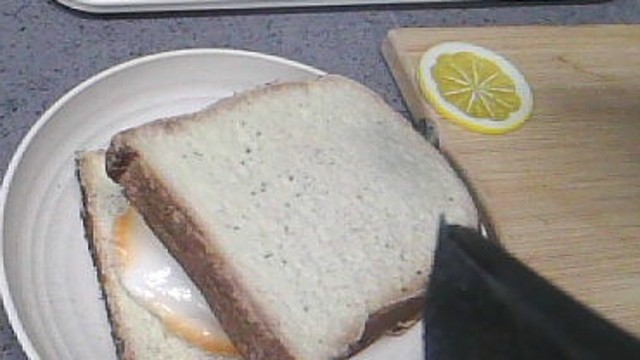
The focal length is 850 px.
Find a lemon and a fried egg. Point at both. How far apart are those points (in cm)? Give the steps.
Lemon: at (473, 85), depth ~ 42.7 cm
Fried egg: at (154, 279), depth ~ 31.0 cm
Difference across the image ~ 16.8 cm
Depth difference = 42.7 - 31.0 = 11.7 cm
Straight-line distance = sqrt(difference across the image**2 + depth difference**2) = sqrt(16.8**2 + 11.7**2) = 20.5 cm
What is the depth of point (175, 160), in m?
0.306
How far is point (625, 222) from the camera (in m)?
0.390
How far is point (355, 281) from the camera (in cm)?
29.6
